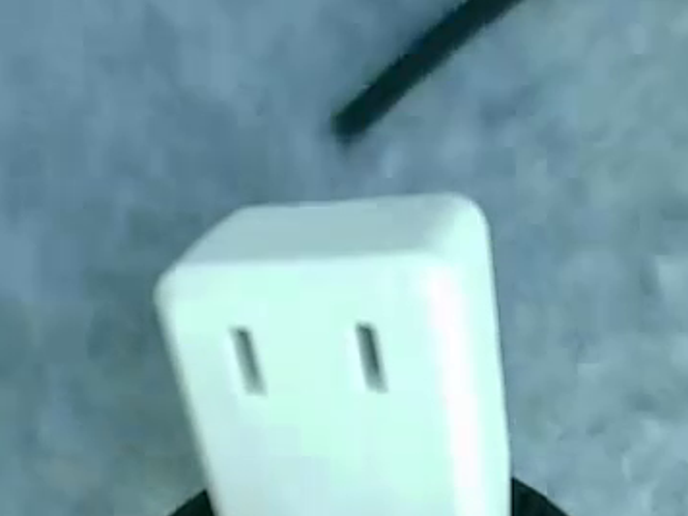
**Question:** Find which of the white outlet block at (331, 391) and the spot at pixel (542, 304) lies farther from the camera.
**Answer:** The farther one is the spot at pixel (542, 304).

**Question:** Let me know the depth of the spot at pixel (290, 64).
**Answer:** Maybe 10.8 cm.

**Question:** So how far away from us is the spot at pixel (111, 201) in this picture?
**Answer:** That's 11.8 cm.

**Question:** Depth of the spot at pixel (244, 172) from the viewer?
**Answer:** 11.5 cm, roughly.

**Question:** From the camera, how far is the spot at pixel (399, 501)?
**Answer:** The camera is 9.5 cm from the spot at pixel (399, 501).

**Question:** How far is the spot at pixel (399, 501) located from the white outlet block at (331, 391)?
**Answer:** approx 1.6 cm

